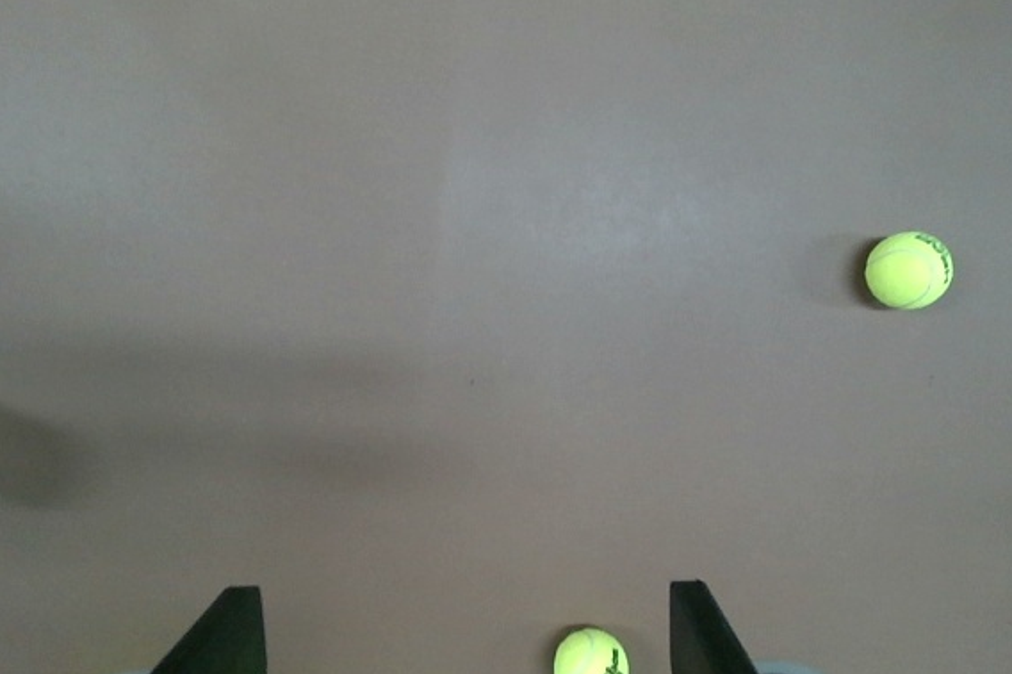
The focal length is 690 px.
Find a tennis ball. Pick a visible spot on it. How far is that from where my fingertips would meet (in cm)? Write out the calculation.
Where the fingertips would meet: at (468, 592), depth ≈ 16.4 cm
Tennis ball: at (590, 664), depth ≈ 60.3 cm
Forward = object depth − fingertip depth = 60.3 − 16.4 = 43.9 cm
Right of the fingertips ≈ 7.8 cm
Down from the fingertips ≈ 22.3 cm
Distance = √(forward² + right² + down²) = √(43.9² + 7.8² + 22.3²) = 49.9 cm
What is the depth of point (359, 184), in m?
0.604
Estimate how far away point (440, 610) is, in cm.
64.9
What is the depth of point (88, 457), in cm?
62.3
